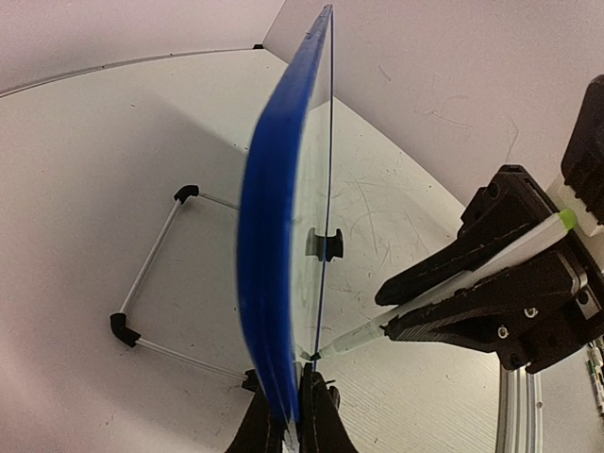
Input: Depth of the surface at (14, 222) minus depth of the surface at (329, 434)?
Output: 0.130 meters
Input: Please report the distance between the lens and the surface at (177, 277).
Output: 0.243 meters
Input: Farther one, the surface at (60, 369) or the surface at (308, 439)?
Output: the surface at (60, 369)
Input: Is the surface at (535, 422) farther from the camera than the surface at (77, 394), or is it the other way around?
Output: the surface at (535, 422)
